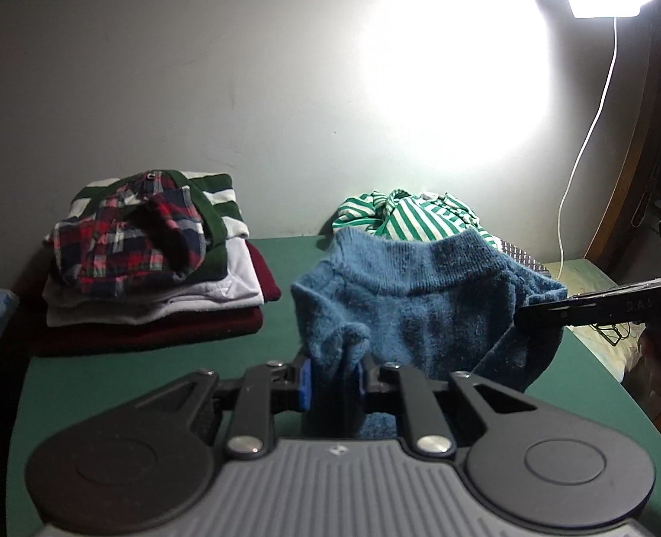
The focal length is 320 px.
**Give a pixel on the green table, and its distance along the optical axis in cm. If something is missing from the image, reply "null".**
<158, 374>, 28 cm

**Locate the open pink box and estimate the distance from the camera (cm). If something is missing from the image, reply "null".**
null

